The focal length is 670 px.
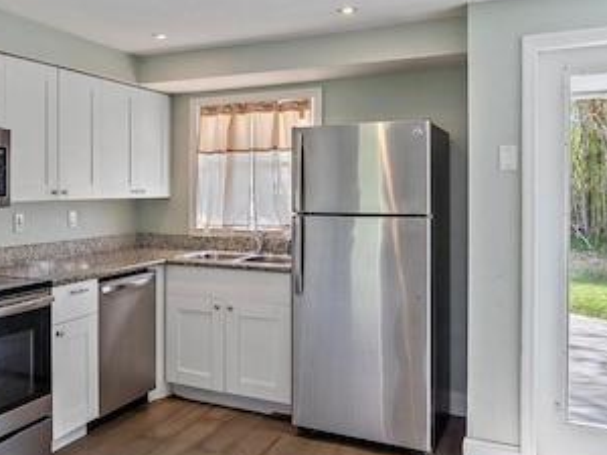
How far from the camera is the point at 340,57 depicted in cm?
398

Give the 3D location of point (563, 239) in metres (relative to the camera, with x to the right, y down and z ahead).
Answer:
(1.19, 0.05, 3.47)

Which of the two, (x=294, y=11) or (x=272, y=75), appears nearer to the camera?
(x=294, y=11)

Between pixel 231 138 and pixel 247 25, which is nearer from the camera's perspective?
pixel 247 25

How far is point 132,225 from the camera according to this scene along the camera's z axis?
4.83 metres

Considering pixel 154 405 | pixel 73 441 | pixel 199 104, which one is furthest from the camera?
pixel 199 104

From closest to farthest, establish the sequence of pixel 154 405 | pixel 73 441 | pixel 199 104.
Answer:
pixel 73 441 < pixel 154 405 < pixel 199 104

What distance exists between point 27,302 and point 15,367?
29 centimetres

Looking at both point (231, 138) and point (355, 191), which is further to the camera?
point (231, 138)

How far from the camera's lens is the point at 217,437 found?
361cm

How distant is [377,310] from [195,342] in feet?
3.87

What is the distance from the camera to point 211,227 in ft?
15.5

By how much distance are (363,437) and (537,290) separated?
113cm

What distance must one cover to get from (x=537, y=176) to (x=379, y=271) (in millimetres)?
855

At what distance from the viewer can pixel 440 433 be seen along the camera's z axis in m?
3.94

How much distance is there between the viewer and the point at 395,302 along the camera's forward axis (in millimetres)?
3526

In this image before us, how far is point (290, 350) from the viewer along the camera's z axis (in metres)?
3.85

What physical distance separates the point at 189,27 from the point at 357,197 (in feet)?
4.43

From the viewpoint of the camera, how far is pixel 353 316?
142 inches

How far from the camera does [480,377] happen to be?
355 cm

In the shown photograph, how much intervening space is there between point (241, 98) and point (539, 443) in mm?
2714

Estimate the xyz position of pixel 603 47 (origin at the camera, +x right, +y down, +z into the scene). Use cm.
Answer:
(132, -82, 335)

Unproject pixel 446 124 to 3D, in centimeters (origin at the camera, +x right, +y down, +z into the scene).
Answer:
(82, -63, 426)
